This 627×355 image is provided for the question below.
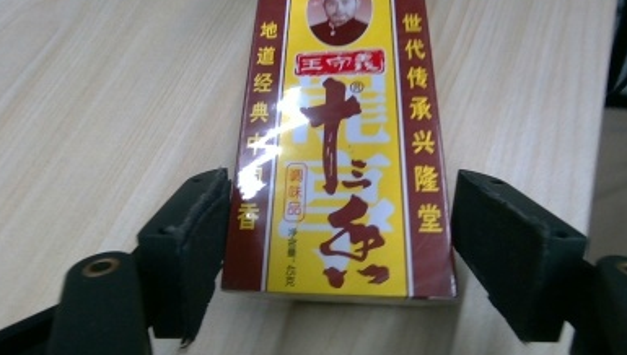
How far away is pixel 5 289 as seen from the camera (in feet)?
0.40

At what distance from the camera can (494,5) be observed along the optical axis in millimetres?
146

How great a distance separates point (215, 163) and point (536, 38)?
0.14 m

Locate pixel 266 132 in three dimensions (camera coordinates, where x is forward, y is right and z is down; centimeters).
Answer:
(10.4, -1.4, -1.3)

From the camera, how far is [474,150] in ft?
0.41

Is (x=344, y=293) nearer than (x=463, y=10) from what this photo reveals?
Yes

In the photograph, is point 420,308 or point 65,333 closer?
point 65,333

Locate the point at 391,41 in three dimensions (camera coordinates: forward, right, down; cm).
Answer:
(11.0, 2.5, -4.3)

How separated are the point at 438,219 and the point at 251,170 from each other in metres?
0.05

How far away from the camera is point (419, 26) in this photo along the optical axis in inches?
4.39

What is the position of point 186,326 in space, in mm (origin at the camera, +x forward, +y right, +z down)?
(66, -24, 28)

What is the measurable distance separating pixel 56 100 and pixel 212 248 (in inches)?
4.98

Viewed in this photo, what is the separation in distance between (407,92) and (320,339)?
0.08 meters

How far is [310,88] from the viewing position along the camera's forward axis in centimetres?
10.7

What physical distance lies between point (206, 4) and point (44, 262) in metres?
0.13

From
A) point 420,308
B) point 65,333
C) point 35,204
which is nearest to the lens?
point 65,333

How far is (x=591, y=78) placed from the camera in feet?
0.43

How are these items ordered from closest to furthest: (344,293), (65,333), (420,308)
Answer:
(65,333) < (344,293) < (420,308)

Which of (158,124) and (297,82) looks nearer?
(297,82)

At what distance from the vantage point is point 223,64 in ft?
0.49

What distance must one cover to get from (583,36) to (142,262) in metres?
0.17

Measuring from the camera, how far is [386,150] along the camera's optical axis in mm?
97

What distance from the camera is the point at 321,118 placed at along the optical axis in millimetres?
103
